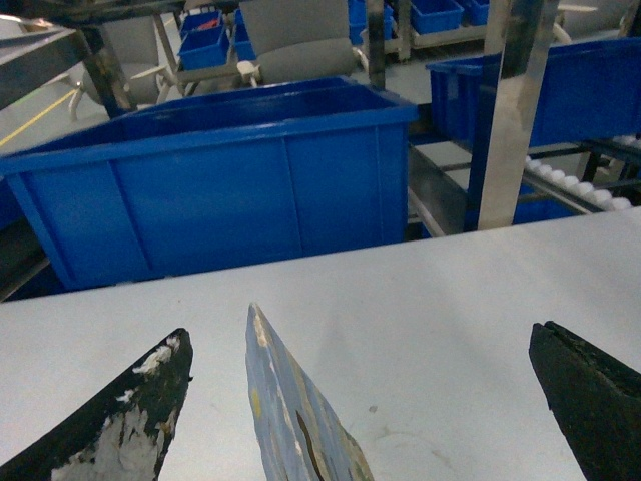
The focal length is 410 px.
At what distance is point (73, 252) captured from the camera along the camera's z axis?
0.481 metres

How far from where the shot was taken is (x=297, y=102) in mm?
745

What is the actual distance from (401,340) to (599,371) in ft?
0.845

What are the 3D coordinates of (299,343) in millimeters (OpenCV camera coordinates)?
(-25, 81, 343)

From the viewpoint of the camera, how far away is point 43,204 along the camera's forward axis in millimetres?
452

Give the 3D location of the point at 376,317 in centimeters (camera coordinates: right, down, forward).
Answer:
(4.1, 6.1, 35.6)

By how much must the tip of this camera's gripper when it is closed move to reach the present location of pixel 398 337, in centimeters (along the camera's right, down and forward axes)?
(4.8, 5.2, 23.6)

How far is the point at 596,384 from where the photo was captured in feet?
0.266

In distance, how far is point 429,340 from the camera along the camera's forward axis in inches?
12.97

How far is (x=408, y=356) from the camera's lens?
31.9 cm

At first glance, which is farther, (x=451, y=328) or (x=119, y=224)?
(x=119, y=224)

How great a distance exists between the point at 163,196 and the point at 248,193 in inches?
3.76

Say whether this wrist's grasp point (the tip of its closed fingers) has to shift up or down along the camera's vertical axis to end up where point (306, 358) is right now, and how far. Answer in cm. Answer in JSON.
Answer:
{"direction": "down", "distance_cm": 6.7}

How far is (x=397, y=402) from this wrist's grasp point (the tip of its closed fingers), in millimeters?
211

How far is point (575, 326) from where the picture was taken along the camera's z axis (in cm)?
32.4

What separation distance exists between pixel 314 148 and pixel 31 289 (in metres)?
0.498

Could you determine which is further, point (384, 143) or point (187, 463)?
point (384, 143)

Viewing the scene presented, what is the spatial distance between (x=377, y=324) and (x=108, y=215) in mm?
331

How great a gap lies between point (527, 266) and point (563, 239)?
0.058 meters

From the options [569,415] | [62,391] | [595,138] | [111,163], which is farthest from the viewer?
[595,138]

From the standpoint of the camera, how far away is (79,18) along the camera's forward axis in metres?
0.772

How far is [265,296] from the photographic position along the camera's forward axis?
0.392 m

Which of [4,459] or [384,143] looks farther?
[384,143]

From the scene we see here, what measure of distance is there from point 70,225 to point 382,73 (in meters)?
0.777

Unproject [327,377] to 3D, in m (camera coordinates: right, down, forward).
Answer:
(-0.002, 0.100, 0.312)

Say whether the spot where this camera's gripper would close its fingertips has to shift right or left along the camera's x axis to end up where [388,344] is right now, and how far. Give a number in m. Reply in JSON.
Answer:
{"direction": "right", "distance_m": 0.039}

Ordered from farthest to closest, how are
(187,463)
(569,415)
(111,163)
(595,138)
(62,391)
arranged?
(595,138) → (111,163) → (62,391) → (187,463) → (569,415)
